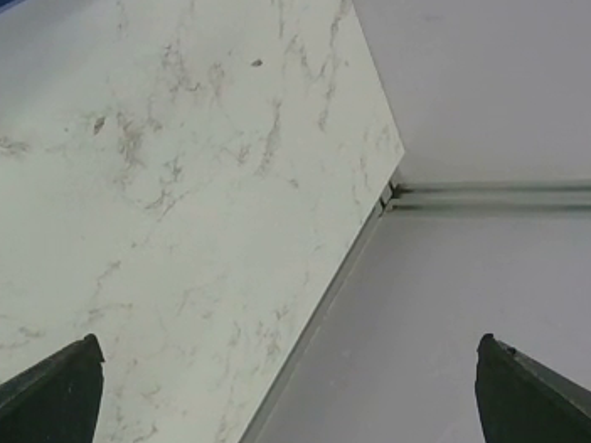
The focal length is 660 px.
Using depth, how far is the spot at (393, 282) from the table at pixel (10, 191), in cm?
=> 44.5 cm
Am I right that the spot at (69, 418) is closer to the camera than the spot at (32, 29), or not? Return a boolean.
=> True
Judge whether the table at pixel (10, 191) lies more than 75 cm away from the camera. Return a boolean.
=> False
Identify whichever of the spot at (393, 282) and the spot at (7, 86) lies farther from the camera.
=> The spot at (393, 282)
